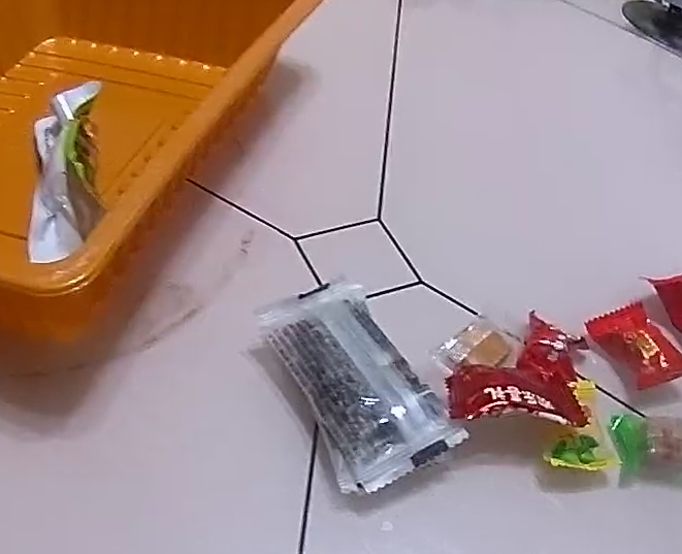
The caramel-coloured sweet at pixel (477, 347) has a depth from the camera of 12.3 in.
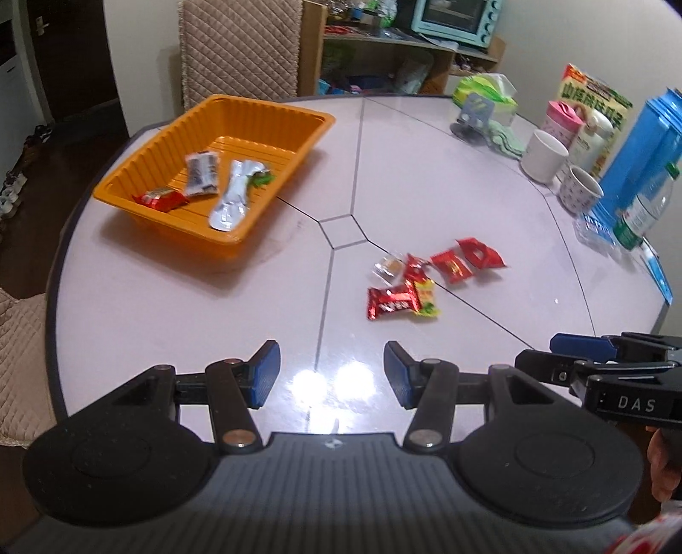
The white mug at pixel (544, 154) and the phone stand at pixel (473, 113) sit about 6.5 in from each other.
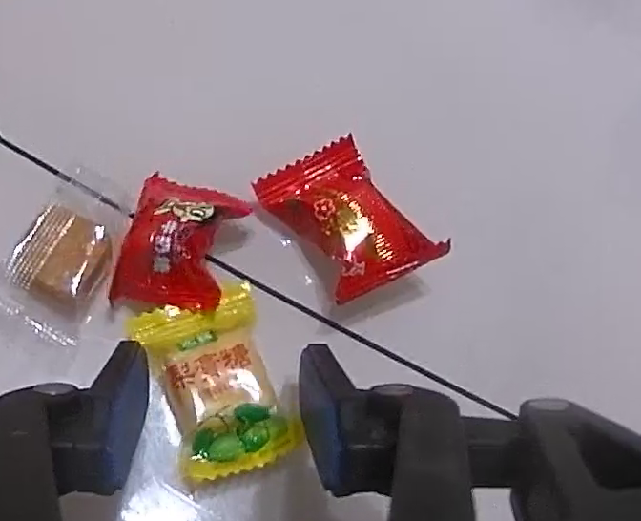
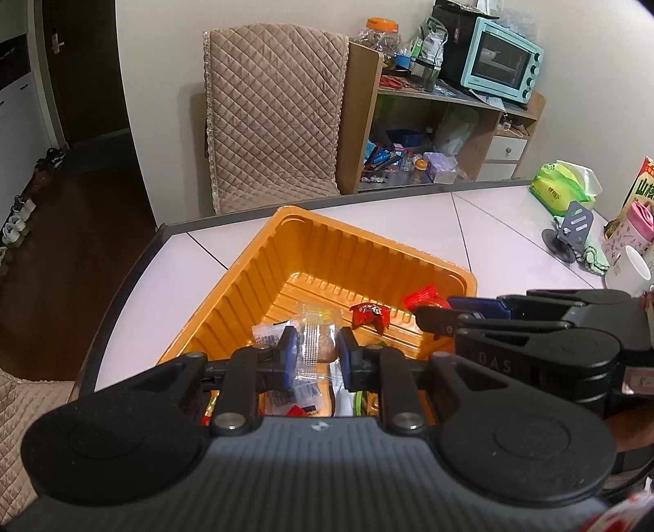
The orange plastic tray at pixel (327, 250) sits 12.4 in from the camera.
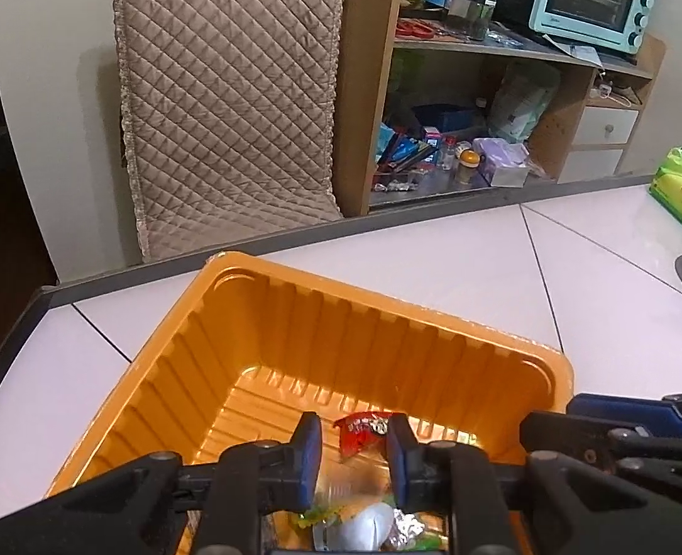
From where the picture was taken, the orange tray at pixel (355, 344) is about 10.4 in away.
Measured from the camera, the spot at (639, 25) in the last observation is 38.3 in away.
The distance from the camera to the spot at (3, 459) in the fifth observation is 8.7 in.
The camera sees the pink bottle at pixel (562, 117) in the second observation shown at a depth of 19.0 in.
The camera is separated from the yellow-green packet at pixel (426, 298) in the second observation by 12.6 in.
